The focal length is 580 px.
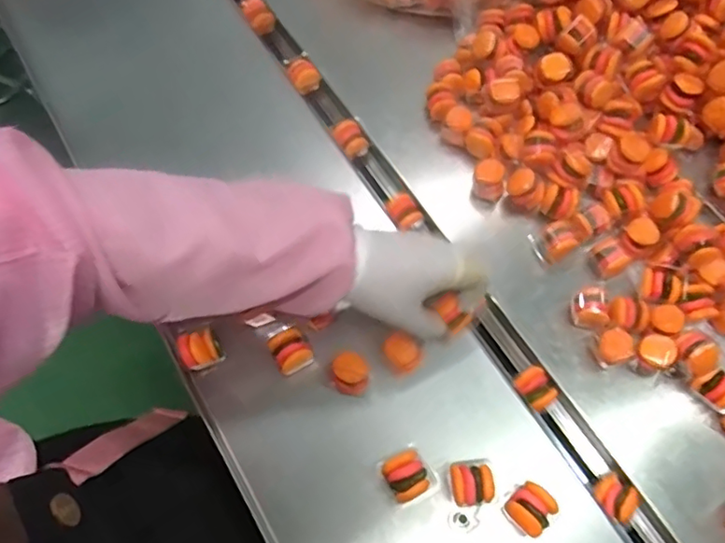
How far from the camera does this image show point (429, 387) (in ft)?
1.617

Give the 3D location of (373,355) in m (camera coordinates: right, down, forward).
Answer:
(0.009, 0.073, 0.499)

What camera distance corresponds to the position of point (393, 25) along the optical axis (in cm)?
67.5

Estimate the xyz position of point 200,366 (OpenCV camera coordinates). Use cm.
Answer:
(-13.6, 7.9, 48.3)

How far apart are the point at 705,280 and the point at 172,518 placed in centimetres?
48.0

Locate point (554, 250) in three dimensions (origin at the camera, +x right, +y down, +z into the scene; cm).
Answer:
(17.2, -1.9, 51.7)

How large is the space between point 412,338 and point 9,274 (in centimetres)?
28.7

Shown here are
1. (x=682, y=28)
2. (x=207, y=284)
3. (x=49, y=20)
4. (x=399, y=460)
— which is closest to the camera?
(x=207, y=284)

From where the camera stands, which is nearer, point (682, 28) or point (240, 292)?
point (240, 292)

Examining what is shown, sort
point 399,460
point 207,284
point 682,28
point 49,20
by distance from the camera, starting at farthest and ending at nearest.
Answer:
1. point 49,20
2. point 682,28
3. point 399,460
4. point 207,284

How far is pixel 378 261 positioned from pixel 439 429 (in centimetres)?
17.2

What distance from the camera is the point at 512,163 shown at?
22.26 inches

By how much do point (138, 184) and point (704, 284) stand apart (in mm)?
464

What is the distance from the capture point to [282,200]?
1.291 feet

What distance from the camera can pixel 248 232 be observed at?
37.4 cm

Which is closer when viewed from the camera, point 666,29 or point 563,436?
point 563,436

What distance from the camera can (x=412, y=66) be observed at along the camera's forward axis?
67.6 centimetres

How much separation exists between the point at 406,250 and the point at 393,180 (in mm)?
196

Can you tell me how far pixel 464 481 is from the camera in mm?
439

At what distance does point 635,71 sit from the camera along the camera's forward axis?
55.0 cm

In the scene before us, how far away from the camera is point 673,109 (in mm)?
547

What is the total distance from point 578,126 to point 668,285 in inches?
6.51
